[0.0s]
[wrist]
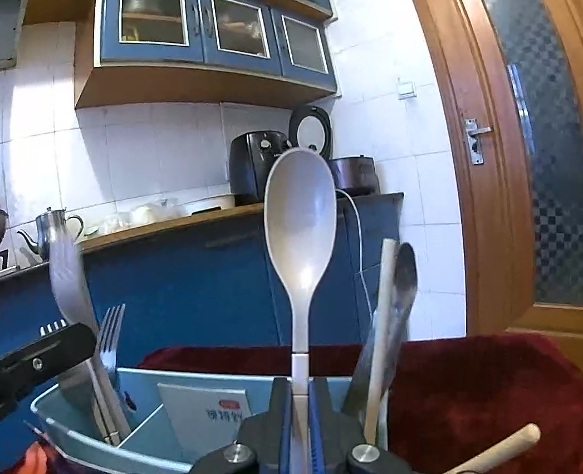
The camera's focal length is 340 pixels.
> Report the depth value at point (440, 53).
The depth is 1.154 m.
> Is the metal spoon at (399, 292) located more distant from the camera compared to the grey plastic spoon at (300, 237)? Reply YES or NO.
NO
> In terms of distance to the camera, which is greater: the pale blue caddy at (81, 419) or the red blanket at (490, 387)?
The red blanket is further away.
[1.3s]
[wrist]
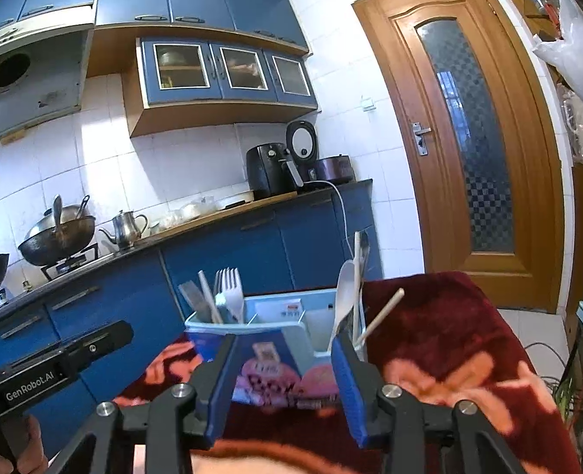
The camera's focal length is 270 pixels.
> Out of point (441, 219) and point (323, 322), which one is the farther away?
Point (441, 219), I'd say.
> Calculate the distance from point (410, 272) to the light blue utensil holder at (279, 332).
1.497 m
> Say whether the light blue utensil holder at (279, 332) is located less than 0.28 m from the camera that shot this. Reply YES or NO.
YES
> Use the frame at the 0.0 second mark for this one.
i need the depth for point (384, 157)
1.453 m from the camera.
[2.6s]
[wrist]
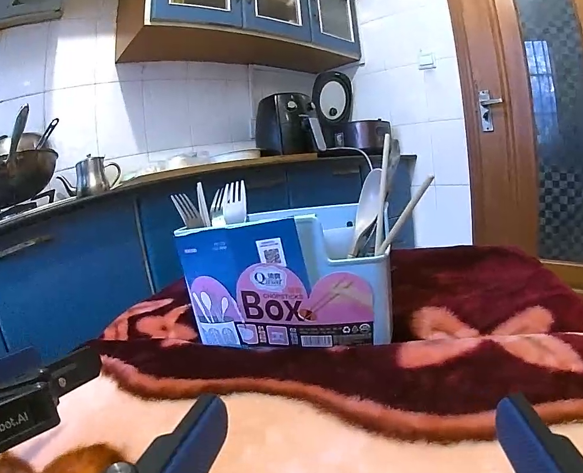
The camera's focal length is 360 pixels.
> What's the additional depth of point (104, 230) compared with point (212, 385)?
Around 0.459 m deeper.
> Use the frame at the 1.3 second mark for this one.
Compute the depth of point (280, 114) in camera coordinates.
Depth: 1.549 m.
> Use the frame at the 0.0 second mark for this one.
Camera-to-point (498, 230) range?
Maybe 1.130 m.
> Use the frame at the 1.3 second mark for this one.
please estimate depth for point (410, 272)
Around 1.508 m.
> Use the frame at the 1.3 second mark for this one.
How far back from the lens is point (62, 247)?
The camera is 0.596 m from point (62, 247).
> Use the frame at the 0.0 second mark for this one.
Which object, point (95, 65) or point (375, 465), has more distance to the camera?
Point (95, 65), I'd say.
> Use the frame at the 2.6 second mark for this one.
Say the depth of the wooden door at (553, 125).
It's 1.088 m away.
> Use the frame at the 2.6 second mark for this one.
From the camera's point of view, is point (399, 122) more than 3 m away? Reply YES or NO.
NO
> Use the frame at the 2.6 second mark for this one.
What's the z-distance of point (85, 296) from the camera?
The camera is 0.678 m from point (85, 296).
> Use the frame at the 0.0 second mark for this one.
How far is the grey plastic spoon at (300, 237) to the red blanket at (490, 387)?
Roughly 0.247 m in a straight line.
